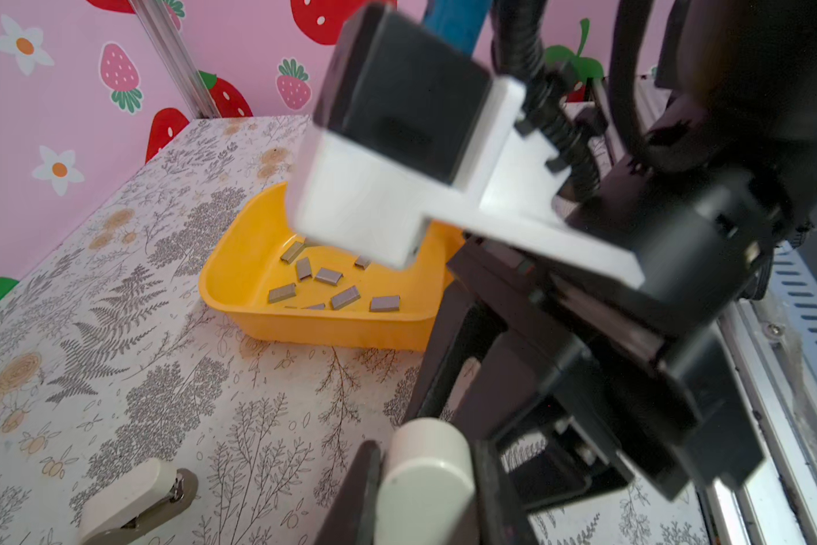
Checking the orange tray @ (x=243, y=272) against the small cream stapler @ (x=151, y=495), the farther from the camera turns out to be the orange tray.
